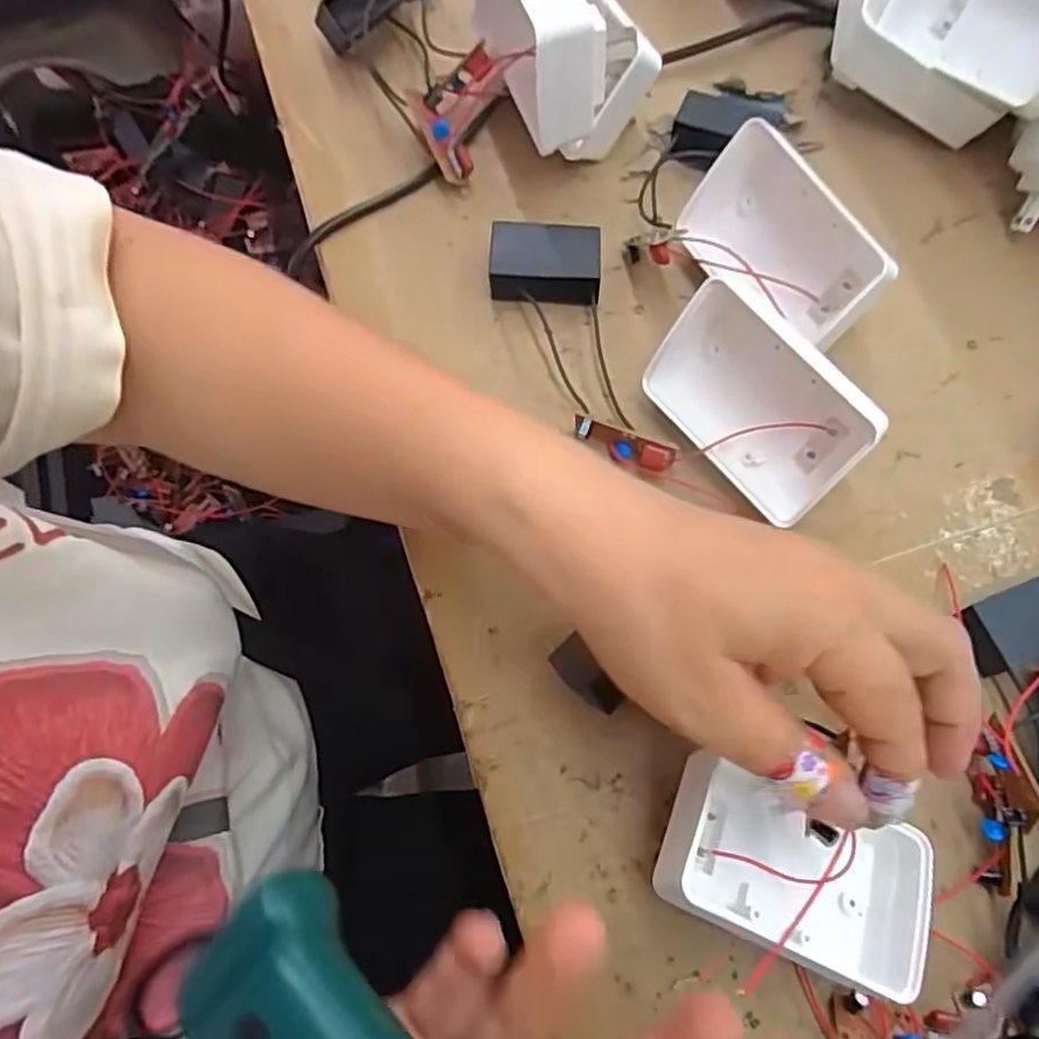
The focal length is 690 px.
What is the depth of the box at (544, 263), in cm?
31.3
